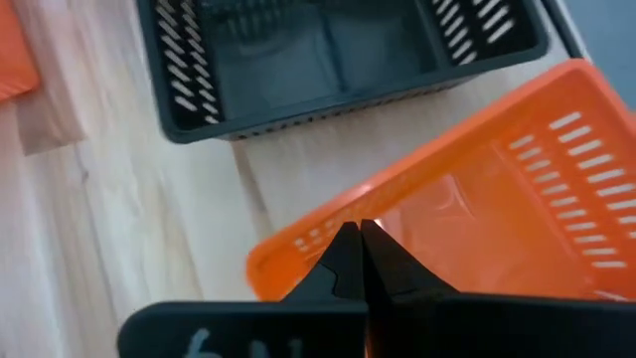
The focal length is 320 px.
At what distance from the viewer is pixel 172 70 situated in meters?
0.141

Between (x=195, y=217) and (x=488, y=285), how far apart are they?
18.5cm

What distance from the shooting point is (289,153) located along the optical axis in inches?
8.62

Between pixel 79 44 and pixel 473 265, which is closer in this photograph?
pixel 473 265

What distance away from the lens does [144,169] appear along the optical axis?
0.701 feet

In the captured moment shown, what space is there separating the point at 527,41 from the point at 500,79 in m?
0.096

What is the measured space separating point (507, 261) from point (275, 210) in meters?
0.144

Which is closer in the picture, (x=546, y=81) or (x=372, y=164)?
(x=546, y=81)

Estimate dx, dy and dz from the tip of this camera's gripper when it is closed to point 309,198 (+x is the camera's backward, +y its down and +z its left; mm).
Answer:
(-105, -6, 20)

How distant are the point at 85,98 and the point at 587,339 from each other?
277 mm

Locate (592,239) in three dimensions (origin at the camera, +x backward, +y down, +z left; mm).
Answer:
(-179, 33, -151)

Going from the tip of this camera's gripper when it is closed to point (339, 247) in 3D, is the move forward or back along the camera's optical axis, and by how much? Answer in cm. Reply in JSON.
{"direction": "back", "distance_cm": 2.6}

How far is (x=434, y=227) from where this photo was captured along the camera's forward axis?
7.70 inches

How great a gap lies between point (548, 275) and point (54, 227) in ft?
1.007

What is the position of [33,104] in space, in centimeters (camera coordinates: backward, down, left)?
(-21.7, -5.1, 19.8)

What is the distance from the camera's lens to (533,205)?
19.6 centimetres

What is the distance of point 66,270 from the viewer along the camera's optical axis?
201mm

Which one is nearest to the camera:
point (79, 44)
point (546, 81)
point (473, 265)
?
point (546, 81)

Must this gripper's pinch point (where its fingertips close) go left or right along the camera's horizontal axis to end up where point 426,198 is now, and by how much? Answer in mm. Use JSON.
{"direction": "right", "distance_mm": 53}

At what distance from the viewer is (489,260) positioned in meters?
0.189

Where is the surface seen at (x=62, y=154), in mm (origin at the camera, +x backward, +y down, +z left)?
(-213, -17, 174)

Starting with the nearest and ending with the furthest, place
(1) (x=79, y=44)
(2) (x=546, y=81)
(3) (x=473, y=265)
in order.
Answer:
(2) (x=546, y=81), (3) (x=473, y=265), (1) (x=79, y=44)

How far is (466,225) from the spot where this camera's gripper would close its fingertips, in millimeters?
114

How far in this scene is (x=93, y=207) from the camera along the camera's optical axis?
0.208 m

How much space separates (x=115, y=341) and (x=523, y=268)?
0.210m

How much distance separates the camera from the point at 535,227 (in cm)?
19.3
